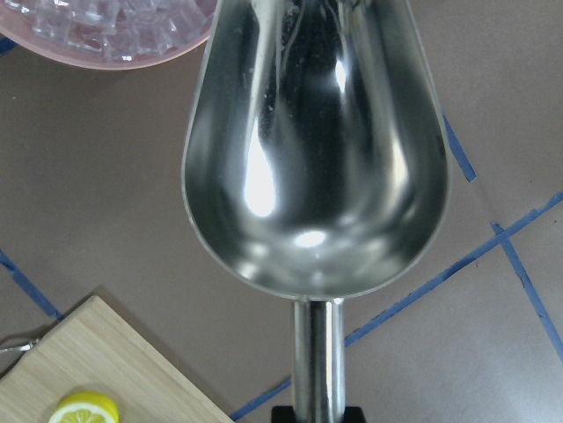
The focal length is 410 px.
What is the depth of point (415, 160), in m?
0.109
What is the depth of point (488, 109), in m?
0.390
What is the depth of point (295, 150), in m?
0.099
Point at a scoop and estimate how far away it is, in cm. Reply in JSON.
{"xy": [315, 159], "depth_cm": 9.9}
